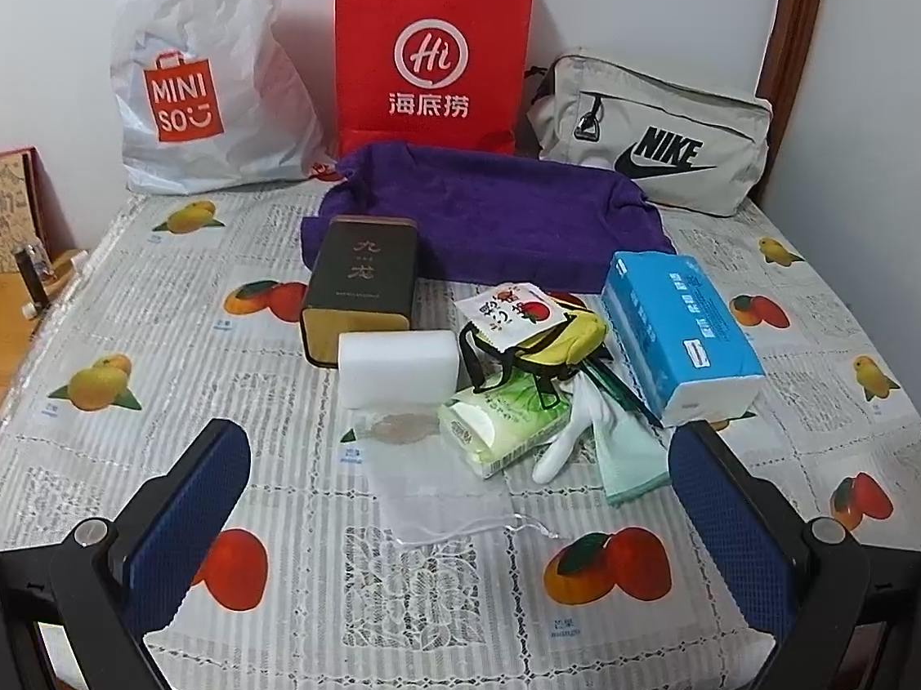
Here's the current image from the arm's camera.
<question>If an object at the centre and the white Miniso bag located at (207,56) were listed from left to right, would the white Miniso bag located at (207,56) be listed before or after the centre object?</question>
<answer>before</answer>
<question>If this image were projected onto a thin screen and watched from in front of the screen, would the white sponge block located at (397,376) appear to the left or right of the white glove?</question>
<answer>left</answer>
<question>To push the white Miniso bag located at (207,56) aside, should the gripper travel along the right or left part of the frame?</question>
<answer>left</answer>
